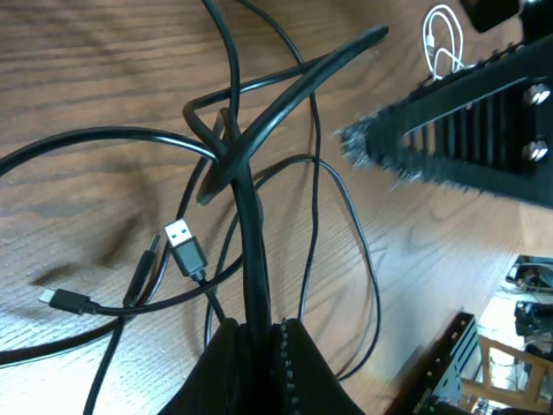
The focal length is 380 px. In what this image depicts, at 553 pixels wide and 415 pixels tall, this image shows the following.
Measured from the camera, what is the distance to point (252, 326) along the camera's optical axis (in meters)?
0.083

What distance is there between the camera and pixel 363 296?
428mm

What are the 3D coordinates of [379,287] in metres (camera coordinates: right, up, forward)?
(0.122, -0.095, 0.451)

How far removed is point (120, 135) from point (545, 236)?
951 mm

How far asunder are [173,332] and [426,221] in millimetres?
399

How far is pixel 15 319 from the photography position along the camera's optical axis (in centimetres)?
19.7

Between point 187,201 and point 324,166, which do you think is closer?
point 187,201

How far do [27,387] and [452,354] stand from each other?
0.539 metres

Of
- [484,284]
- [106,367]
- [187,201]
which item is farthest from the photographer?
[484,284]

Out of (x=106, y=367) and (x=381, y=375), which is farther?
(x=381, y=375)

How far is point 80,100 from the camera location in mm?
217

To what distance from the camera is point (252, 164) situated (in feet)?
1.018

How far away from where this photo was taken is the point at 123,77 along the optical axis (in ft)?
0.771

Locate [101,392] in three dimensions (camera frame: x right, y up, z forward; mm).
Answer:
(-110, -117, 230)

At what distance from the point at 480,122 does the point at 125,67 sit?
8.09 inches

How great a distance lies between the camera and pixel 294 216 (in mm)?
347

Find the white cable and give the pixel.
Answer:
(445, 42)

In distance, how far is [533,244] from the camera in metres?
0.880
